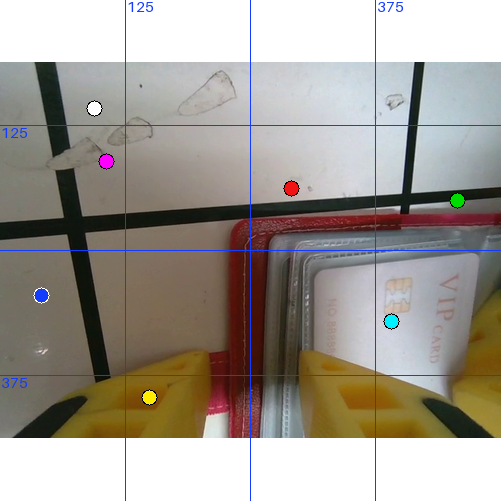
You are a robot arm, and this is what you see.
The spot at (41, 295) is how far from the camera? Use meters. Approximately 0.08 m.
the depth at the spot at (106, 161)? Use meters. Approximately 0.07 m.
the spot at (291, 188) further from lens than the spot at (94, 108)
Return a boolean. True
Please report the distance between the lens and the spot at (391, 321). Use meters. Approximately 0.09 m.
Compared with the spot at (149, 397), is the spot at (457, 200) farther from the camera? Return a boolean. True
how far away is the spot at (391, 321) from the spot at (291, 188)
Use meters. Approximately 0.05 m.
